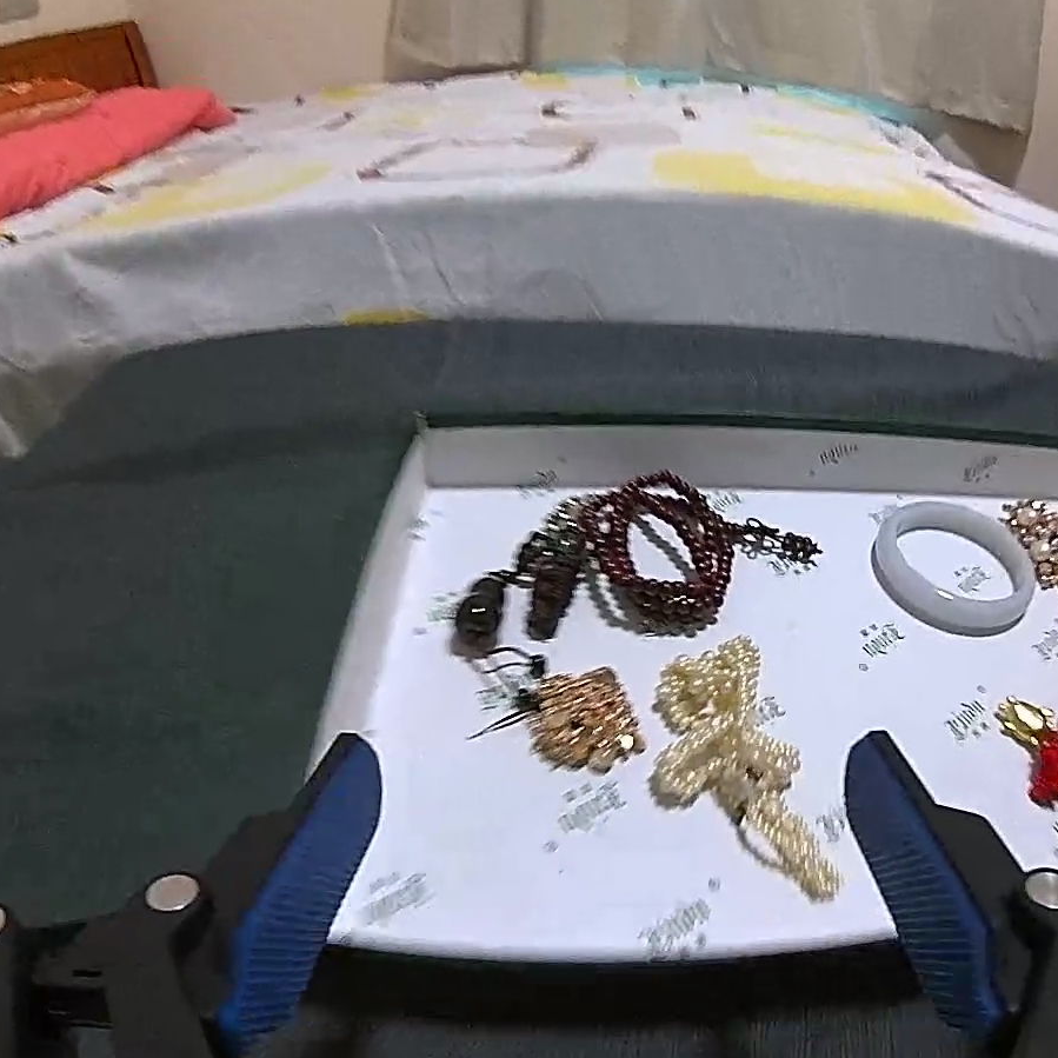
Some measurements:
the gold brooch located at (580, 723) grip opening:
3 centimeters
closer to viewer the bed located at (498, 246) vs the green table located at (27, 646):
The green table
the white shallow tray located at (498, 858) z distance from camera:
18 centimeters
